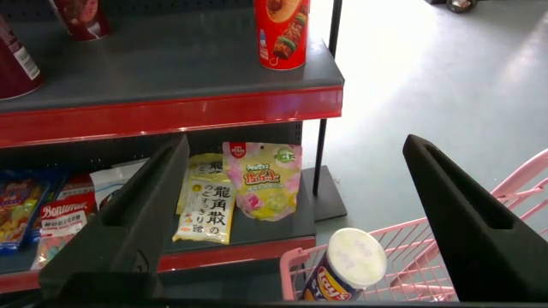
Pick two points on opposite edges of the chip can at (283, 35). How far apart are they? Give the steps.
Actual span ≈ 6.1 cm
Endpoints: (257, 35), (306, 35)
Apparent span = 306 - 257 = 49 px
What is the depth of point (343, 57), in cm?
230.4
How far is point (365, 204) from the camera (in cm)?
139.5
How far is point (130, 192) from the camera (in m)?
0.091
